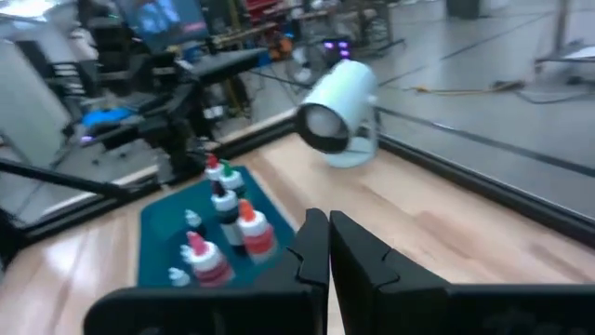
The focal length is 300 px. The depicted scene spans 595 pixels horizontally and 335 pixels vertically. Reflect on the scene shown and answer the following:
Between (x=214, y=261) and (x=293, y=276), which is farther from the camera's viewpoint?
(x=214, y=261)

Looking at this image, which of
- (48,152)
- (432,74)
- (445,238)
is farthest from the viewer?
(48,152)

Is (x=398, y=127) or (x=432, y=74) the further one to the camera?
(x=432, y=74)

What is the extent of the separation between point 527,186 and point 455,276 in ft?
5.769

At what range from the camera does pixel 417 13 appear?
14.110 ft

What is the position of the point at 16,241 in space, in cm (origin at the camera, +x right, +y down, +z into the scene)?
(-57.3, 14.6, 60.5)

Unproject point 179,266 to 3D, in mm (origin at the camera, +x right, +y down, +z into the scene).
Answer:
(-176, 144, 445)

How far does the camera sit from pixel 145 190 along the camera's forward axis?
675 mm

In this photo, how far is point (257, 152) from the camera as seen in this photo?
731 millimetres

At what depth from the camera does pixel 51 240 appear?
0.617 m

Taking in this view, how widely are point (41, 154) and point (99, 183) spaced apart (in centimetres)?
449.5

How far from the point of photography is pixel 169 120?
0.645m

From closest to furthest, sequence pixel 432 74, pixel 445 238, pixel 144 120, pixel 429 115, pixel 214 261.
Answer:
pixel 214 261
pixel 445 238
pixel 144 120
pixel 429 115
pixel 432 74

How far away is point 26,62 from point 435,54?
217.73 inches

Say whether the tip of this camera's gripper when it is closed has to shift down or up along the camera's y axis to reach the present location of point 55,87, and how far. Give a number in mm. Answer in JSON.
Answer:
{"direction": "up", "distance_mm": 148}

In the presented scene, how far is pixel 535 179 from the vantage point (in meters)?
1.711

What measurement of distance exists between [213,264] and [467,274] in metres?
0.266

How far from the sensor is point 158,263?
0.430 metres

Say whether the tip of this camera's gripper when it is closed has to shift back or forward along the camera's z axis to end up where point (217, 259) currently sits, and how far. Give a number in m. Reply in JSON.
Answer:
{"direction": "forward", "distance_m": 0.196}

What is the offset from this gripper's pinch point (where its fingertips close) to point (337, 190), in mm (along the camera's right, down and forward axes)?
(56, 16, 400)

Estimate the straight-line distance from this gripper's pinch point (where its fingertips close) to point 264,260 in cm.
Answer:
25.1

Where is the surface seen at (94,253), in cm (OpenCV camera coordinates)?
(-36.5, 15.0, 53.3)

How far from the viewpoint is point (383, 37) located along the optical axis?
4.521 metres

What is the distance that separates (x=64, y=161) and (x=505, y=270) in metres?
4.947

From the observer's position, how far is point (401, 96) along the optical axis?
3207 mm

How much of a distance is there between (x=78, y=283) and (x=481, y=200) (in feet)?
2.017

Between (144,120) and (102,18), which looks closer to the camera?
(102,18)
